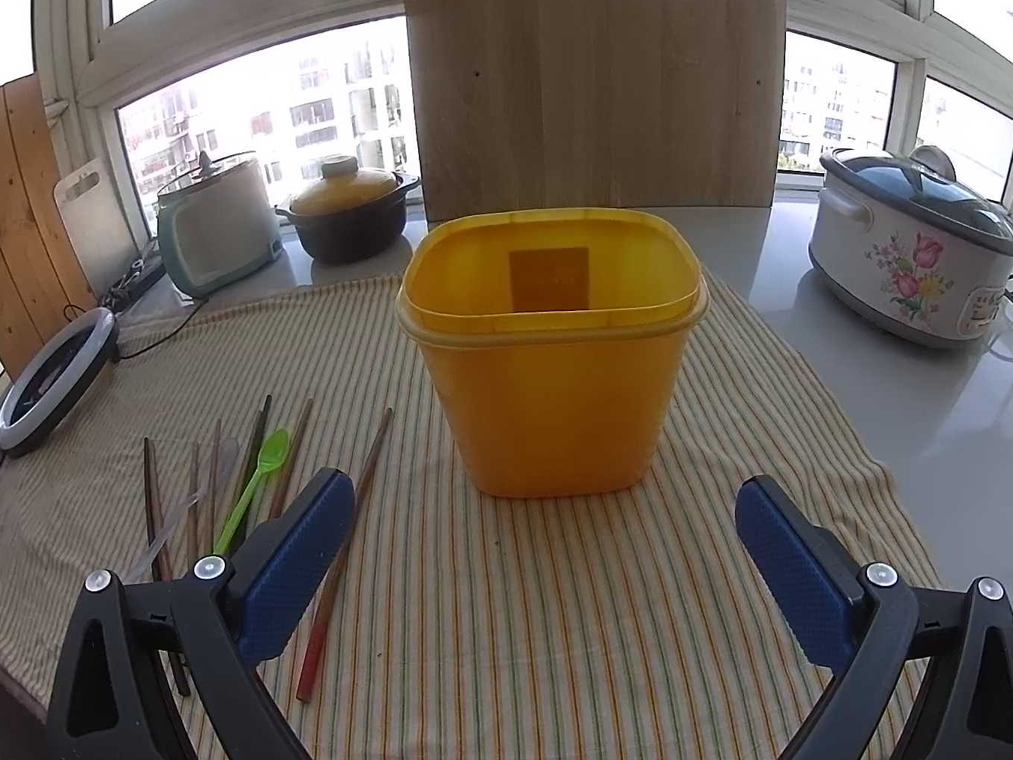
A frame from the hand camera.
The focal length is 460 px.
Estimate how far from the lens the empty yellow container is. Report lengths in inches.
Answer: 7.5 in
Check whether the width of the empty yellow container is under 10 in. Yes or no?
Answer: yes
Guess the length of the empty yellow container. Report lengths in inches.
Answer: 6.8 in
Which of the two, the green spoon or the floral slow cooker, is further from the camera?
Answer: the floral slow cooker
